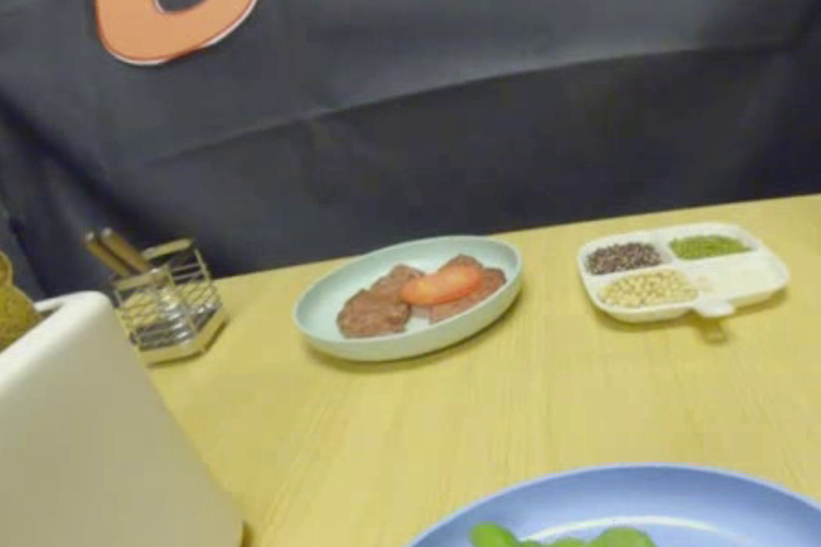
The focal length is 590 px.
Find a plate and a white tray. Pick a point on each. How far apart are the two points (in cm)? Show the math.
Plate: pixel (431, 251), depth ≈ 59.8 cm
White tray: pixel (733, 279), depth ≈ 43.9 cm
Offset in the image plane ≈ 25.3 cm
Depth offset = 59.8 - 43.9 = 15.9 cm
Straight-line distance = sqrt(offset in the image plane^2 + depth offset^2) = sqrt(25.3^2 + 15.9^2) = 29.9 cm
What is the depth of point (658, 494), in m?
0.235
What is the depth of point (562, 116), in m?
0.720
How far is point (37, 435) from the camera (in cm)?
14.9
